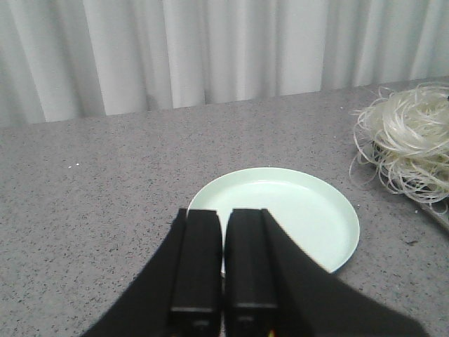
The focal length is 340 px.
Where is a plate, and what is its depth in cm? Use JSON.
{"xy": [313, 213], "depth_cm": 39.5}
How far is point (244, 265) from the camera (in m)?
0.09
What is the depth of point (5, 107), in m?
0.67
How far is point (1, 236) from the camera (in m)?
0.40
